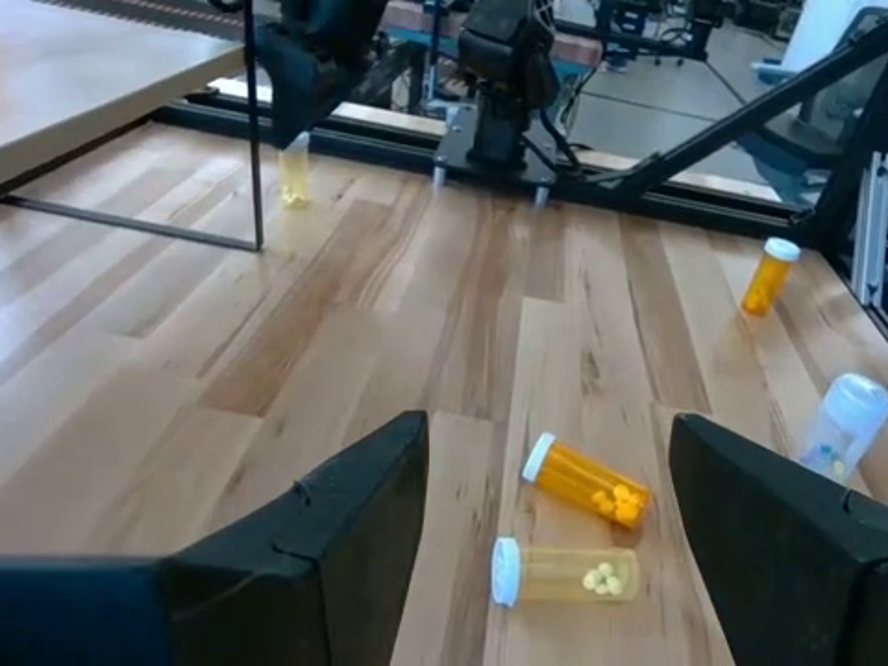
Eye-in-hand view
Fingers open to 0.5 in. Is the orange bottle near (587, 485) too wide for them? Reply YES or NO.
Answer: YES
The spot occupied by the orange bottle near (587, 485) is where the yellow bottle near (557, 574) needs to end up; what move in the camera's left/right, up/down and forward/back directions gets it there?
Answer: right: 0.7 in, up: 1.1 in and forward: 1.6 in
